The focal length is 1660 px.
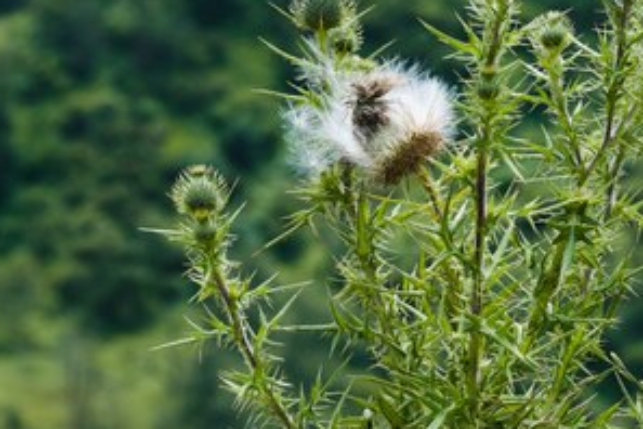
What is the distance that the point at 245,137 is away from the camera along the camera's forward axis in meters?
69.5

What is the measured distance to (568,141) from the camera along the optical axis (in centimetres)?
278

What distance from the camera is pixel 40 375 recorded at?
181 feet

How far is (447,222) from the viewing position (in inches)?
105

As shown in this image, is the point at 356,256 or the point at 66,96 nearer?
the point at 356,256

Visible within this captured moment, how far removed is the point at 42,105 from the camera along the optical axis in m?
73.3

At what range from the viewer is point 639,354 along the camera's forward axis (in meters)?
52.9

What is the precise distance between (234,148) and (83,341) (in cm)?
1600

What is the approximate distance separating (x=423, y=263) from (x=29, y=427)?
157ft

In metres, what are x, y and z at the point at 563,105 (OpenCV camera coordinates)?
(0.39, -0.18, 2.75)

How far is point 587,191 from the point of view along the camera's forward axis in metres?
2.73

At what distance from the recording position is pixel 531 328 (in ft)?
8.98

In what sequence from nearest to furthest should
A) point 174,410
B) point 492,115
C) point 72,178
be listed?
point 492,115, point 174,410, point 72,178

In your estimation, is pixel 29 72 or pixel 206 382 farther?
pixel 29 72

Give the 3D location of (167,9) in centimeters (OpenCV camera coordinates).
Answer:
(-719, -956, 7797)

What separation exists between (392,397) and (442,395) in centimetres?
11

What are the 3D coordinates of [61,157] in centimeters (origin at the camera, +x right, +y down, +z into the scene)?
(-1085, -241, 6918)

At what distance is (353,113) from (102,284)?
57.8 meters

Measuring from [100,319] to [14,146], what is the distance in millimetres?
13781

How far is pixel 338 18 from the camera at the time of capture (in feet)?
8.97

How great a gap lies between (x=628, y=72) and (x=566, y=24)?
128 millimetres

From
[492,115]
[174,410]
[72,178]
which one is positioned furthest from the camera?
[72,178]

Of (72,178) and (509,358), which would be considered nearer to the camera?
(509,358)
